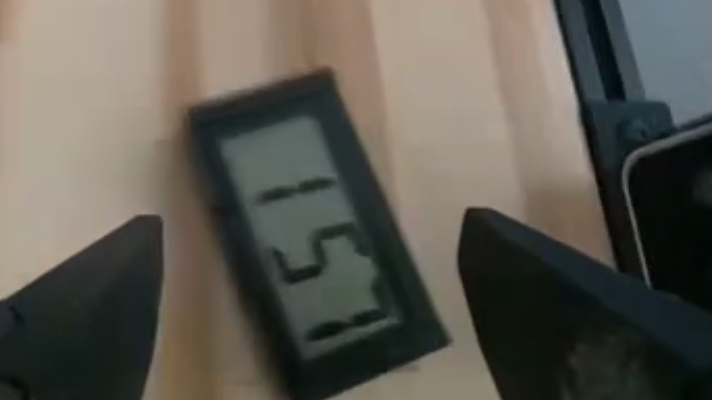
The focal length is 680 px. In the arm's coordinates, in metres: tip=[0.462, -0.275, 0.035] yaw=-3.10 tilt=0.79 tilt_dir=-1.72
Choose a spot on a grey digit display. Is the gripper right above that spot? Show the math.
Grey digit display: at (315, 238)
Where the gripper would land: (284, 272)
Gap right in the picture ≈ 0.006 m
Gap up in the picture ≈ 0.007 m
Picture right, in the arm's axes = (cos(yaw), sin(yaw)) = (cos(-3.10), sin(-3.10)) = (-0.999, -0.042)
Picture up, in the arm's axes = (-sin(yaw), cos(yaw)) = (0.042, -0.999)
Move = gap right × picture right + gap up × picture up = 0.006 × (-0.999, -0.042) + 0.007 × (0.042, -0.999) = (-0.006, -0.007) m
Target = tip + move = (0.462, -0.275) + (-0.006, -0.007) = (0.456, -0.282) m
Distance to move = √((-0.006)² + (-0.007)²) = 0.009 m
Lined up (within 0.02 m)? 0.009 < 0.02, so yes
